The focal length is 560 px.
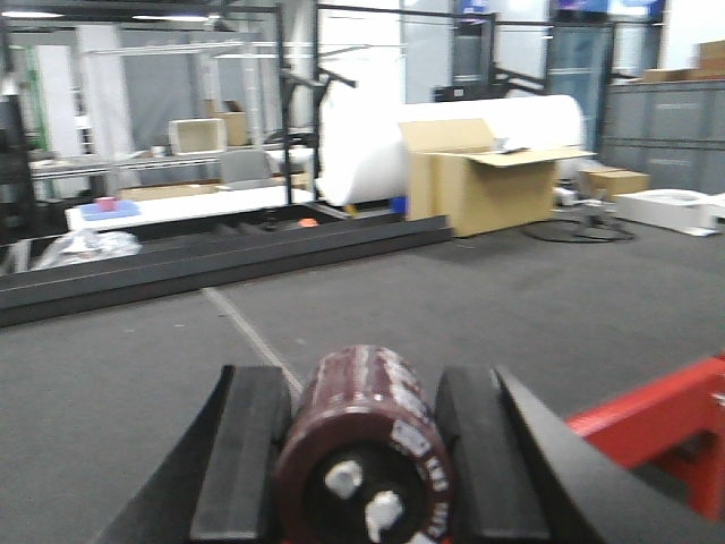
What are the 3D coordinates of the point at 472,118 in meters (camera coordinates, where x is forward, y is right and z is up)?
(1.830, 0.363, 0.441)

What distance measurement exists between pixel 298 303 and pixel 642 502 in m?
1.162

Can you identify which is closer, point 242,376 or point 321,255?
point 242,376

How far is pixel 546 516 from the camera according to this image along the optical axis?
3.05 inches

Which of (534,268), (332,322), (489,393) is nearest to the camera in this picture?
(489,393)

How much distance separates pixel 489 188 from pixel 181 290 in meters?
0.863

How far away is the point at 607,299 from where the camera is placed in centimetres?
112.9

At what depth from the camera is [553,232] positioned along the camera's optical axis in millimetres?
1625

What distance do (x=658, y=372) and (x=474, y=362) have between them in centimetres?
27.1

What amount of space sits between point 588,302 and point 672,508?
113.4 cm

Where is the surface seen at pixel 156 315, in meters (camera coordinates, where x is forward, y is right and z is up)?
(1.188, -0.432, -0.131)

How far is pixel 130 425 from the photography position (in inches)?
30.81

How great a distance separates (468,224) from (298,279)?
1.707 ft

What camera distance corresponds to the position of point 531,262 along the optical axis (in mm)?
1389

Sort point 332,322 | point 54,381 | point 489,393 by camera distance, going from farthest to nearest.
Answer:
point 332,322
point 54,381
point 489,393

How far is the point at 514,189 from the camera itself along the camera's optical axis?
162.1 cm

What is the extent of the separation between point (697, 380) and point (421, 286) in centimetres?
63.2

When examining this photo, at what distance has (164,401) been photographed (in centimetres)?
84.2

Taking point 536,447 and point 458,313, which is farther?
point 458,313

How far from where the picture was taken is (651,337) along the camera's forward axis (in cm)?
96.5

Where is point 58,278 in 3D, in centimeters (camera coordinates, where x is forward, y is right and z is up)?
(116.9, -62.8, -5.1)

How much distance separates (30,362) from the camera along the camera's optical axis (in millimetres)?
1008

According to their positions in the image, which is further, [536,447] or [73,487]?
[73,487]
